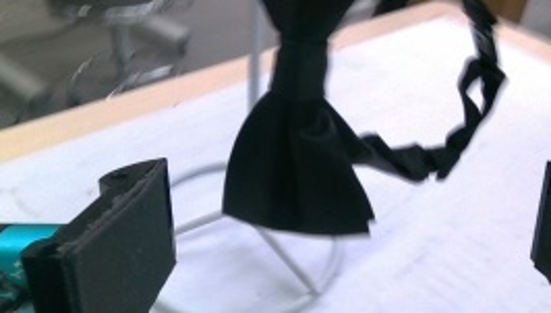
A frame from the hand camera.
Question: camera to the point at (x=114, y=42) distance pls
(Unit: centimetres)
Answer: 137.5 centimetres.

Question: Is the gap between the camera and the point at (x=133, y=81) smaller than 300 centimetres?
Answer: Yes.

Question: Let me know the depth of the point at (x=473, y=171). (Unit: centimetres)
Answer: 35.0 centimetres.

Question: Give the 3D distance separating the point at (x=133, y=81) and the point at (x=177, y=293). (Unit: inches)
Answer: 55.5 inches.

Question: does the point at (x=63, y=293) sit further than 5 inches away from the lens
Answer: No.

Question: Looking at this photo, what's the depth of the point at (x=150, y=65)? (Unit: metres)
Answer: 1.745 metres.

